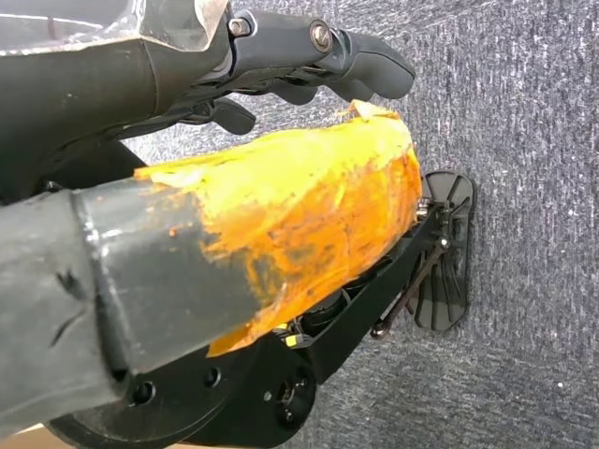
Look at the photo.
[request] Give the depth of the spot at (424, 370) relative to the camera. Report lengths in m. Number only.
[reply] 0.887
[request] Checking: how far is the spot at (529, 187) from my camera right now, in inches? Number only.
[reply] 31.2
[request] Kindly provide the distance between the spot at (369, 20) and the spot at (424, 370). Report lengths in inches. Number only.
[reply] 34.4
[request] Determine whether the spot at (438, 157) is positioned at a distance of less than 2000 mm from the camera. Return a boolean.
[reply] True
